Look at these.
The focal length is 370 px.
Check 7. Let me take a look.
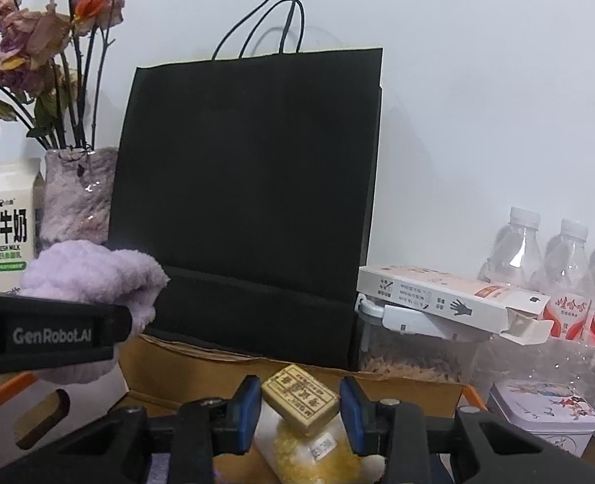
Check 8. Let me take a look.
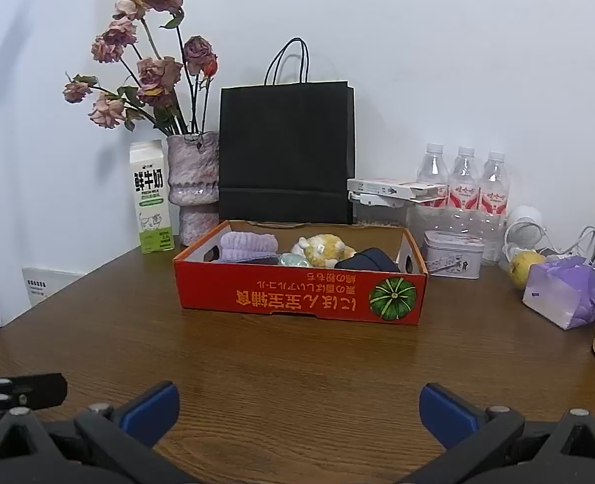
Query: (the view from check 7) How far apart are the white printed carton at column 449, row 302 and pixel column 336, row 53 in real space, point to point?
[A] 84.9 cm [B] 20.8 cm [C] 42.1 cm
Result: [B] 20.8 cm
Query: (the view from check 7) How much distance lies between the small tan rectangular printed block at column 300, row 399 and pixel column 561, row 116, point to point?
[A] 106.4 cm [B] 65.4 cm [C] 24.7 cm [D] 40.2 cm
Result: [D] 40.2 cm
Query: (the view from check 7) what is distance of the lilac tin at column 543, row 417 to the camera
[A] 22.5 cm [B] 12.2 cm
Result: [A] 22.5 cm
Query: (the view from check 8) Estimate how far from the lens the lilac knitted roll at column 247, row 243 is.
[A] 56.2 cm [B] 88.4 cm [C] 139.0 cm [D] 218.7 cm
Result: [A] 56.2 cm
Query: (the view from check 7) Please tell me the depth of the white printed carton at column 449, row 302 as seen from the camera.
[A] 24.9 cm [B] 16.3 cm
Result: [A] 24.9 cm
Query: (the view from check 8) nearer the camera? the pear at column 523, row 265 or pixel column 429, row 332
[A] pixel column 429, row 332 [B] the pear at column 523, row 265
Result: [A] pixel column 429, row 332
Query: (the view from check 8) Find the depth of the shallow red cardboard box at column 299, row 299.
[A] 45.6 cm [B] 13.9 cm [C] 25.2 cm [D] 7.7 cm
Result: [A] 45.6 cm
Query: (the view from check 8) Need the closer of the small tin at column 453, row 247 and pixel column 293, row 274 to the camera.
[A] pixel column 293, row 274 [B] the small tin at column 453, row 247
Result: [A] pixel column 293, row 274
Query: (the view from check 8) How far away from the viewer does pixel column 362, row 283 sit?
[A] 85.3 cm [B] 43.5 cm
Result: [B] 43.5 cm
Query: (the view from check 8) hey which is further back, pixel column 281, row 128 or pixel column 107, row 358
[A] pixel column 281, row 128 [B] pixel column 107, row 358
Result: [A] pixel column 281, row 128
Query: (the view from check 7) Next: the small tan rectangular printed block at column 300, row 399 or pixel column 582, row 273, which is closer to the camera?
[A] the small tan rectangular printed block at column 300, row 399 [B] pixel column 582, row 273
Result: [A] the small tan rectangular printed block at column 300, row 399
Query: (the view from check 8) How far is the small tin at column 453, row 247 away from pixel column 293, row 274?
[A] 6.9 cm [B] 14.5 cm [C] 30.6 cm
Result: [C] 30.6 cm
